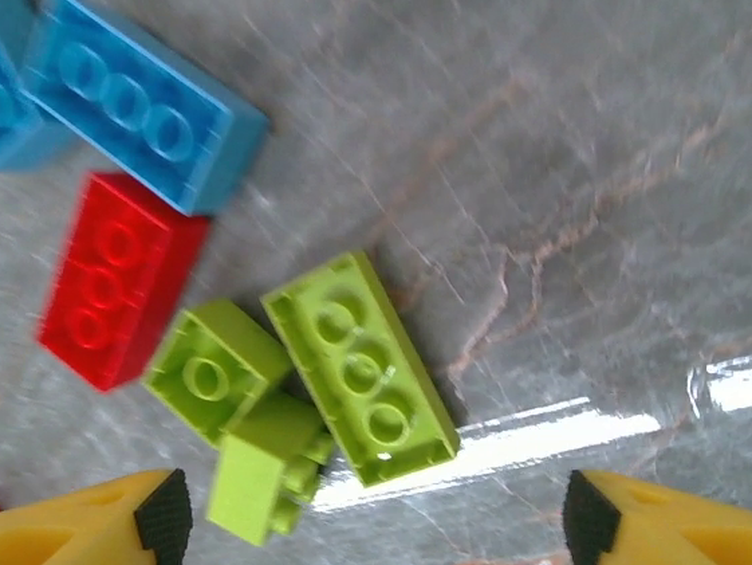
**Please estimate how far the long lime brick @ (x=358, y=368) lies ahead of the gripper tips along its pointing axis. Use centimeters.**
Roughly 5.8 centimeters ahead of the tips.

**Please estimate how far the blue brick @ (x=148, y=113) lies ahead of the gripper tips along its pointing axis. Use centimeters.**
8.1 centimeters from the fingertips.

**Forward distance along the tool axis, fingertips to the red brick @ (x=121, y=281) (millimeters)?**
77 millimeters.

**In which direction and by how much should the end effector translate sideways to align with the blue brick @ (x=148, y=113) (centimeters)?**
Something like 6.2 centimeters to the left.

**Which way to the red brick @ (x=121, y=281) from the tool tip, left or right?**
Left, no doubt.

